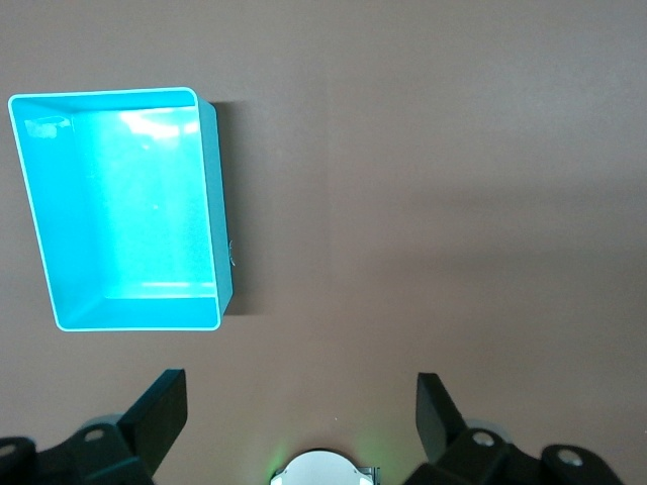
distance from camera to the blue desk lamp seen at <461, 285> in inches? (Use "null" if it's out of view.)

null

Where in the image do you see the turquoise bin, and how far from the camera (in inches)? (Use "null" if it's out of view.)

<211, 202>, 21.7 inches

